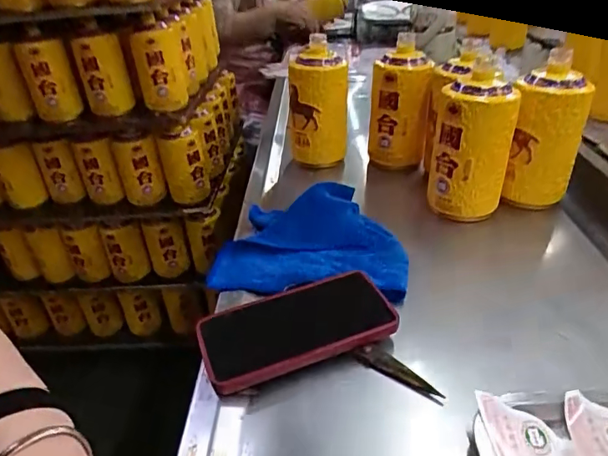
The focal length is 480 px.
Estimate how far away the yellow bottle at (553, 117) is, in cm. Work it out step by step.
Edge pixels: (559, 46), (539, 209)
Real span ~ 20.8 cm
Span in pixels = sqrt((559 - 539)**2 + (209 - 46)**2) = 164 px
Distance from the camera = focal length * real span / span in pixels = 480 * 20.8 / 164 = 60.9 cm
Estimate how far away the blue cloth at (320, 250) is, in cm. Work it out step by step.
Edge pixels: (215, 257), (409, 271)
Real span ~ 22.0 cm
Span in pixels = sqrt((409 - 215)**2 + (271 - 257)**2) = 195 px
Distance from the camera = focal length * real span / span in pixels = 480 * 22.0 / 195 = 54.2 cm
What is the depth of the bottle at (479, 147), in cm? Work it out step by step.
Edge pixels: (489, 55), (454, 220)
Real span ~ 20.8 cm
Span in pixels = sqrt((489 - 454)**2 + (220 - 55)**2) = 169 px
Distance from the camera = focal length * real span / span in pixels = 480 * 20.8 / 169 = 59.1 cm
